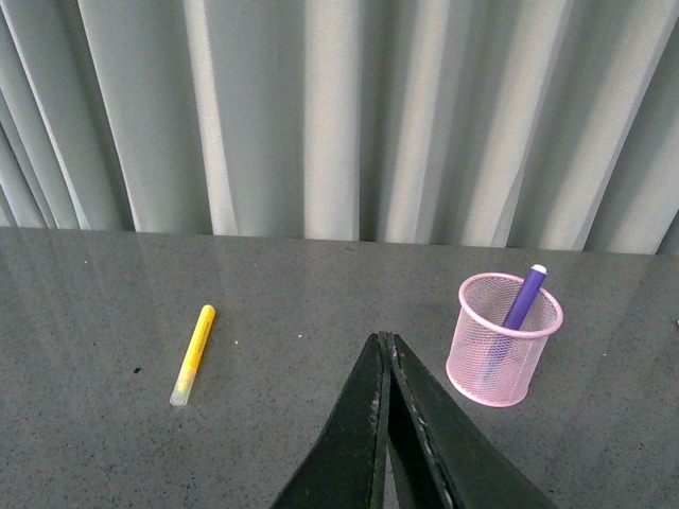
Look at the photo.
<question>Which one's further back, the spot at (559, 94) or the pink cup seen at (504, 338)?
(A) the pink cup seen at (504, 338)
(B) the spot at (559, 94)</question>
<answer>B</answer>
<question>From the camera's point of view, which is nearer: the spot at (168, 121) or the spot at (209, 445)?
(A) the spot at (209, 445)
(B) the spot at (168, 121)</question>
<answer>A</answer>
